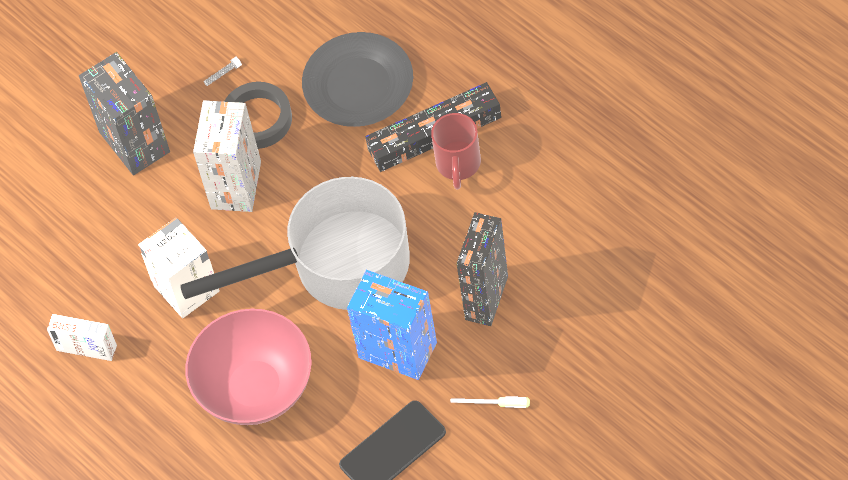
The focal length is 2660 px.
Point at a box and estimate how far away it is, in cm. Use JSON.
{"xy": [392, 324], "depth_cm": 364.7}
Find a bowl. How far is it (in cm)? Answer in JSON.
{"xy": [248, 366], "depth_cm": 380.4}
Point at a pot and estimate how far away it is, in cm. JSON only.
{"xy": [332, 242], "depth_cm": 389.2}
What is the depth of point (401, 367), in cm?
376.2
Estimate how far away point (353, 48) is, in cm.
404.8
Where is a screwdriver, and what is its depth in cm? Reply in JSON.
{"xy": [500, 401], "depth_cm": 373.2}
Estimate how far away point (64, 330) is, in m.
3.785
